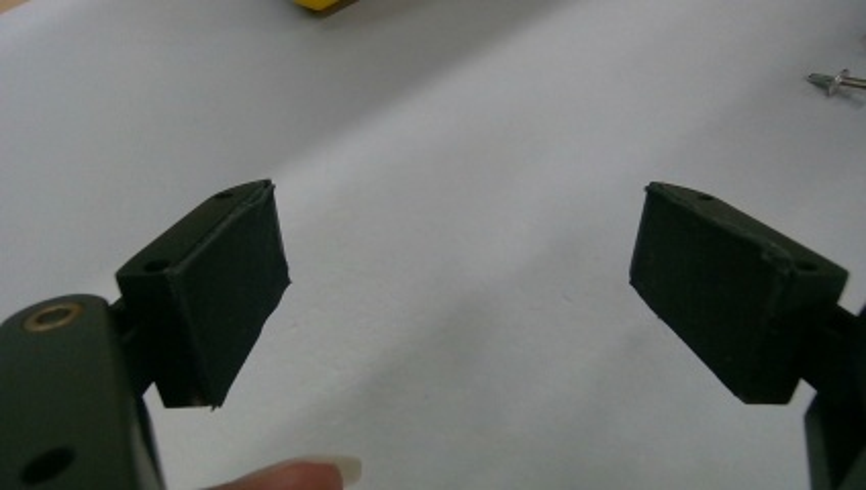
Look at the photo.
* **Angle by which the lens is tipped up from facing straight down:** 28°
